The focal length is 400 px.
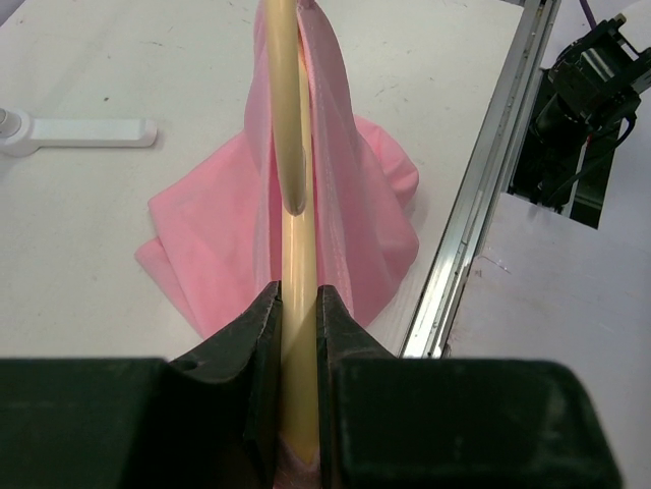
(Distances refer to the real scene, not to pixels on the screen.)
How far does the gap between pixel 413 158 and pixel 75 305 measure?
438mm

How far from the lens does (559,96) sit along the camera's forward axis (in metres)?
0.452

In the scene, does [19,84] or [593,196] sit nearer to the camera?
[593,196]

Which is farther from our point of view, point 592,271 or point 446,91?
point 446,91

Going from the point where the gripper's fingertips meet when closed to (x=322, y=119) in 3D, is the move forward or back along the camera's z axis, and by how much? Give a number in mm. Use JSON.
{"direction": "forward", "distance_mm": 32}

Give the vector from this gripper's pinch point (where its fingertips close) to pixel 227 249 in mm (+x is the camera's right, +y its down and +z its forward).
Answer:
(-100, -16, 318)

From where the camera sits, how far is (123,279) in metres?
0.457

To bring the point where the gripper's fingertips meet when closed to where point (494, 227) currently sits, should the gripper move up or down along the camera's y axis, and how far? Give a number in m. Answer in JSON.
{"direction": "up", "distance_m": 0.041}

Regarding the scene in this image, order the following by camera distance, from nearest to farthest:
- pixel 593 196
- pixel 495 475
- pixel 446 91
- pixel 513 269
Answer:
pixel 495 475, pixel 513 269, pixel 593 196, pixel 446 91

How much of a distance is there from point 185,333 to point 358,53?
0.440 meters

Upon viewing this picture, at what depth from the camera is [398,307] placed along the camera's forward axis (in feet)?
1.462

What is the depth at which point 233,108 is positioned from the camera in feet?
1.751

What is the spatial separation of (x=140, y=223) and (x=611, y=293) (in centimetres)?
55.7

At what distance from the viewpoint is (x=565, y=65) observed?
406 millimetres

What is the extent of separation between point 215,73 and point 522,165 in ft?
1.404

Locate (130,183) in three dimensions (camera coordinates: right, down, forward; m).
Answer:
(-0.234, -0.081, 0.497)

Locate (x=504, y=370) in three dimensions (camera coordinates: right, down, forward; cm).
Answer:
(1.6, 1.1, 3.4)

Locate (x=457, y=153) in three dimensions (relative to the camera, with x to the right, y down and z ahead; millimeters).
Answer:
(179, -122, 510)

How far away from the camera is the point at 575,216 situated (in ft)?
1.583

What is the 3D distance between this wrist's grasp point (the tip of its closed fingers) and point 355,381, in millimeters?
113

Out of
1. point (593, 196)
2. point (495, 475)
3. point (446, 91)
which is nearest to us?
point (495, 475)

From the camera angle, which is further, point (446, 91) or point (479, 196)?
point (446, 91)

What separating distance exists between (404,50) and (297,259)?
53.3cm

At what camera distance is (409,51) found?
0.565 m

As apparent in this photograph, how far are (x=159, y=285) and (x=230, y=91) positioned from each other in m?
0.279

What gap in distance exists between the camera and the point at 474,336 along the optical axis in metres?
0.433

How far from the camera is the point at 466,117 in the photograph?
529 millimetres
